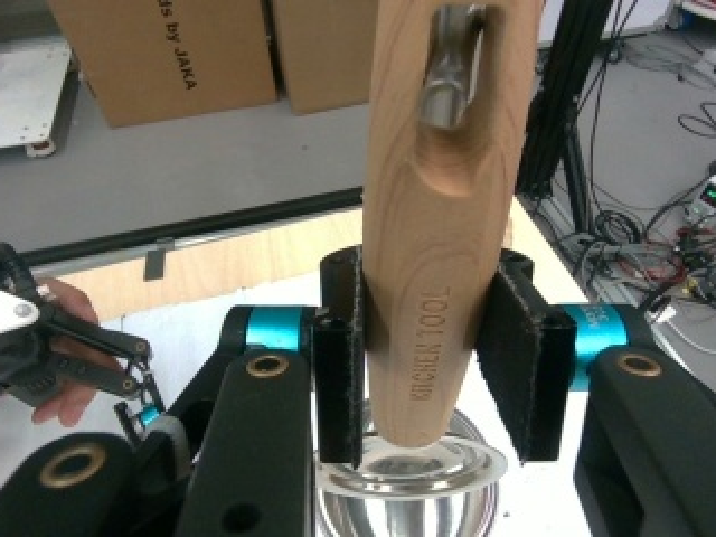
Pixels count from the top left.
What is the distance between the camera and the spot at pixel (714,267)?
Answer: 129.2 cm
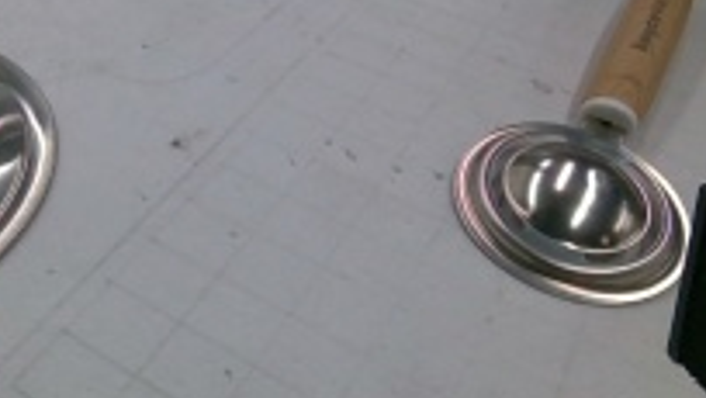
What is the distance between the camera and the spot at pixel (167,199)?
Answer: 23.3 cm
